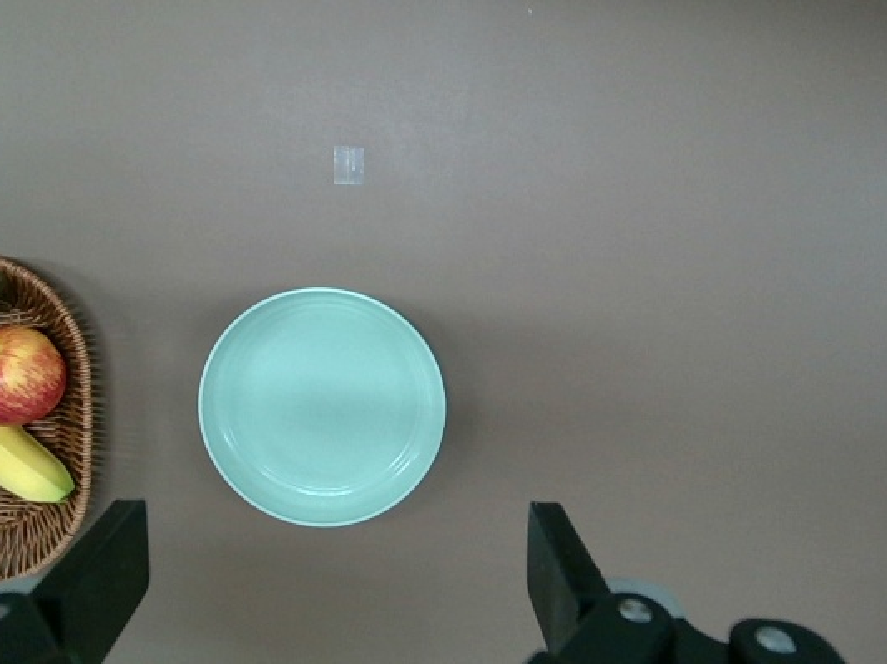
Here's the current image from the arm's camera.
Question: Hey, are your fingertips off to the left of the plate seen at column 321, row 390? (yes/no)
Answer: No.

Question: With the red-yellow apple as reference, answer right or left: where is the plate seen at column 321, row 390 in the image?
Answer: Right.

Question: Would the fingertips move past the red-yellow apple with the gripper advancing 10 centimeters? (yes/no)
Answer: No.

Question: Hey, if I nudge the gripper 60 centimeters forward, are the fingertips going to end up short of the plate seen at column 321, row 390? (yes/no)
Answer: No.

